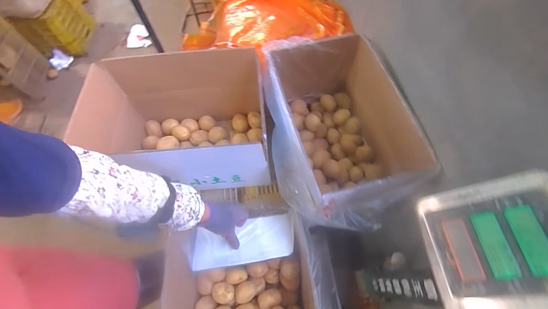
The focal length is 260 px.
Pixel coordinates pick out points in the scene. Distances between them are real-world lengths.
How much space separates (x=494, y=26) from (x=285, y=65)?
1.399 feet

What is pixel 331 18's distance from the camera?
85.6 centimetres

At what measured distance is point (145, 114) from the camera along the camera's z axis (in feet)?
2.674

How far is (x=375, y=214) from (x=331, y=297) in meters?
0.397

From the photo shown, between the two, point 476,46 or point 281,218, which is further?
point 281,218

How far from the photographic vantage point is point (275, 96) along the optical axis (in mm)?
588

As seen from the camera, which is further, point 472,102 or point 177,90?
point 177,90

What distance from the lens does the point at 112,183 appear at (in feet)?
1.072

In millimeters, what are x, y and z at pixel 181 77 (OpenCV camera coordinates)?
(-254, -211, 710)

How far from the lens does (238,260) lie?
1.984 feet

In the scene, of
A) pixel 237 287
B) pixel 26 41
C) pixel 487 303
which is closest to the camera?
pixel 487 303

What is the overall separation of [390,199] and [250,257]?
1.109 feet

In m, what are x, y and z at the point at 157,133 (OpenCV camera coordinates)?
(-0.367, -0.066, 0.821)

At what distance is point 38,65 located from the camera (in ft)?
5.426

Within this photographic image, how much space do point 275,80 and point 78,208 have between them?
1.436ft

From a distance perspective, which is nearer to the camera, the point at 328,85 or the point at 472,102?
the point at 472,102

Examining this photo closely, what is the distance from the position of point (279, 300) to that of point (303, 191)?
0.985 ft

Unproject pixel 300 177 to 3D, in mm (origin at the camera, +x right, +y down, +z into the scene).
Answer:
(54, 46, 529)

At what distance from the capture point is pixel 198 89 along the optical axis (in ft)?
2.446

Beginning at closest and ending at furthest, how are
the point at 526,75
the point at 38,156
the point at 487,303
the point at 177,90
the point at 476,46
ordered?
the point at 38,156 < the point at 487,303 < the point at 526,75 < the point at 476,46 < the point at 177,90

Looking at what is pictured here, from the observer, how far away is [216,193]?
78.3 centimetres

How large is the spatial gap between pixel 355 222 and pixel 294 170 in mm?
160

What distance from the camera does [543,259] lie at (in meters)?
0.259
